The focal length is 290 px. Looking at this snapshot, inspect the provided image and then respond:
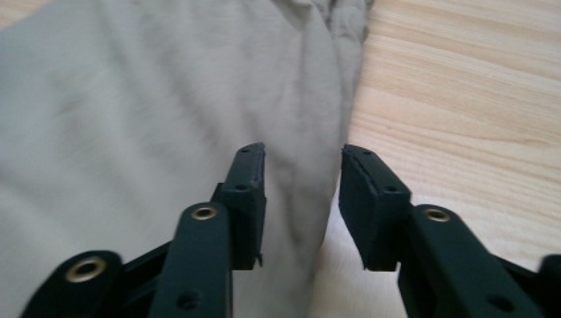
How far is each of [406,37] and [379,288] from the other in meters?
0.17

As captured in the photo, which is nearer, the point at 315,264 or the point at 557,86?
the point at 315,264

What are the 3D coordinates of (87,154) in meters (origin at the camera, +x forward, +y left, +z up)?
(0.159, 0.107, 0.003)

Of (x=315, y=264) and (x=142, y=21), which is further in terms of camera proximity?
(x=142, y=21)

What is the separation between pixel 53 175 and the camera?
0.504ft

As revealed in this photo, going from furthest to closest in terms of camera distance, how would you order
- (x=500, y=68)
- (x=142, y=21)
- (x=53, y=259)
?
(x=142, y=21), (x=500, y=68), (x=53, y=259)

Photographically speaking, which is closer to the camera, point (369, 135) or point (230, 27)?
point (369, 135)

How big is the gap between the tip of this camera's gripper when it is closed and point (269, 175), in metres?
0.03

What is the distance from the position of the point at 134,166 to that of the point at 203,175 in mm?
40

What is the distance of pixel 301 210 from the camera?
0.13m

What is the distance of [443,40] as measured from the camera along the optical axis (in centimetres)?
20.0

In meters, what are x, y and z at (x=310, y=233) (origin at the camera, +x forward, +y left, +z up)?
(0.122, -0.013, -0.031)

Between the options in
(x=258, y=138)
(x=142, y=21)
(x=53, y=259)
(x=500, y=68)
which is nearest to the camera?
(x=53, y=259)

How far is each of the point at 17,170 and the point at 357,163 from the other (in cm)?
17.9

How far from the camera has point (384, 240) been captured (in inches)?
3.12

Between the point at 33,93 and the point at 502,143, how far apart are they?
0.935 feet

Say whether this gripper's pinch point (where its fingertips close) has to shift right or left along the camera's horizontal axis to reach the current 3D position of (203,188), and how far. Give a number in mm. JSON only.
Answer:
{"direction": "left", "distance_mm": 46}

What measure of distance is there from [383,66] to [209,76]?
113 millimetres

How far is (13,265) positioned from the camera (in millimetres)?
123

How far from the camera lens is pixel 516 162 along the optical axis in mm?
150

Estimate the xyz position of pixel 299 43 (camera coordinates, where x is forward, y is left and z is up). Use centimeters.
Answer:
(19.0, -1.4, 7.8)

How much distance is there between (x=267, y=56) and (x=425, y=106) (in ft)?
0.34

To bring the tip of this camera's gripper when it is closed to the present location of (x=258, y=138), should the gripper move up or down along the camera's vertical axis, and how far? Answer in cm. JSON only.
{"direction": "up", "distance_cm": 2.0}

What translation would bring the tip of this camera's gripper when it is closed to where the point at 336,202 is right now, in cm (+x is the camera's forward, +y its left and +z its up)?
(2.1, -1.8, -1.1)

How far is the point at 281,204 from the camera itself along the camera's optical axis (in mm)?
127

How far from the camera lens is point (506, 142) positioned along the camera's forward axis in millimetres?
156

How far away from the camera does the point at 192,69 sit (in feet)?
0.61
